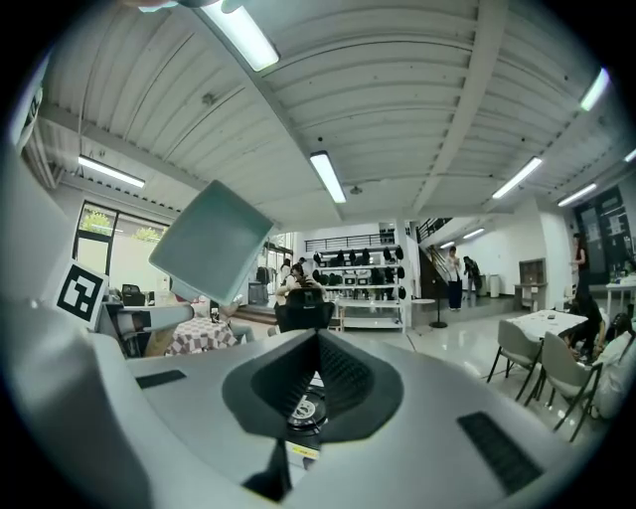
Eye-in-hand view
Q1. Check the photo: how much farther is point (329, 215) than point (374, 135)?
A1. 237 centimetres

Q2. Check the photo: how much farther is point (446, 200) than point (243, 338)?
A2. 90 centimetres

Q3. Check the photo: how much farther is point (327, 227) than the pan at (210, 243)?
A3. 397 centimetres

